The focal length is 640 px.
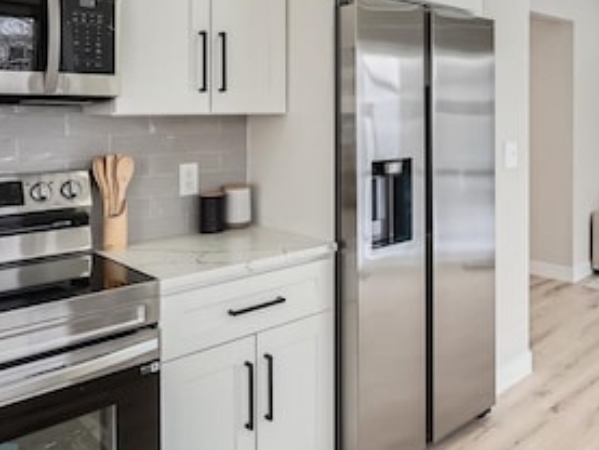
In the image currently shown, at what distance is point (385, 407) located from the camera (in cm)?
253

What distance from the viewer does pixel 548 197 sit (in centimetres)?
504

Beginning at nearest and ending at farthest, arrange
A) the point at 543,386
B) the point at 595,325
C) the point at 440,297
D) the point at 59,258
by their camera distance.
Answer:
the point at 59,258 → the point at 440,297 → the point at 543,386 → the point at 595,325

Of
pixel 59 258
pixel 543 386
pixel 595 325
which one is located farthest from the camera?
pixel 595 325

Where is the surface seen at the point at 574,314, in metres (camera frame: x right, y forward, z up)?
(1.89, 4.26, -0.63)

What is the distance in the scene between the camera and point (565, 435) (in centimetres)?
278

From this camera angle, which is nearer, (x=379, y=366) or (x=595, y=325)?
(x=379, y=366)

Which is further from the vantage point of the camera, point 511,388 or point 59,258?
point 511,388

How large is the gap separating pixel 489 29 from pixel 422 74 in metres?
0.48

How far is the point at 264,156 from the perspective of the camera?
2710mm

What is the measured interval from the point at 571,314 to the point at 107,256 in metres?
3.17

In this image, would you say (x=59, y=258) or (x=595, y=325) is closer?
(x=59, y=258)

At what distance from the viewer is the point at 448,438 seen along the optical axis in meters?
2.86

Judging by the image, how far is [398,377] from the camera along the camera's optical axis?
8.36ft

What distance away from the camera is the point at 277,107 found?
8.23 feet

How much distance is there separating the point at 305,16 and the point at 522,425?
6.65 feet

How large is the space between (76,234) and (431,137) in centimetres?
128

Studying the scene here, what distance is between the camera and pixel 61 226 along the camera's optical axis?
88.4 inches

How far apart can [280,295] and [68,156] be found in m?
0.87

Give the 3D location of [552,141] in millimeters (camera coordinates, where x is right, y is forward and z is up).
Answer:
(2063, 4890, 657)

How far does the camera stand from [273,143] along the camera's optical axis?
2.65 metres

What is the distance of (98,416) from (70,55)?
1.02 m

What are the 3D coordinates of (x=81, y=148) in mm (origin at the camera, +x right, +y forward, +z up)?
(-731, 2434, 287)
